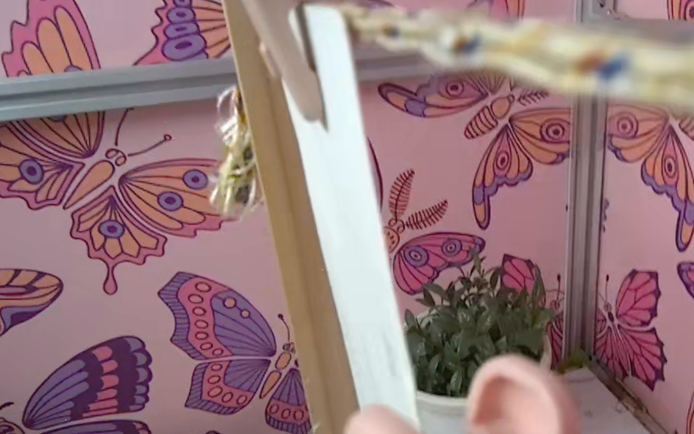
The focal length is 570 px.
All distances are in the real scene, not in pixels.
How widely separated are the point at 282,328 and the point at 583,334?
407mm

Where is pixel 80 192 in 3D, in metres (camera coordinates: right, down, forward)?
(-0.245, -0.015, 0.627)

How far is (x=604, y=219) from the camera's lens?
2.269ft

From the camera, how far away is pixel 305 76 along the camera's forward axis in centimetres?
13.0

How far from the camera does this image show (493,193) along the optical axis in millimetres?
696

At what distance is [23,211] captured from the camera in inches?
24.59

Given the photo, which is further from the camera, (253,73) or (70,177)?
(70,177)

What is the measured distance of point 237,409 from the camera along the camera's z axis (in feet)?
2.354

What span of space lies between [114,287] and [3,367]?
0.133 m

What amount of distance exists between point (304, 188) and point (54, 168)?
0.463 meters

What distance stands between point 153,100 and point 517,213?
1.347 ft

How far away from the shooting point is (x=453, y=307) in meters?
0.551

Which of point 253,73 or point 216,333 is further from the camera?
point 216,333

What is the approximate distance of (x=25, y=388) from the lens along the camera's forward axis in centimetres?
67.1

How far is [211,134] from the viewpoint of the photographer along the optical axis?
0.630 meters

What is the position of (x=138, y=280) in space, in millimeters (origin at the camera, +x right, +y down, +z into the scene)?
(-208, 67, 657)
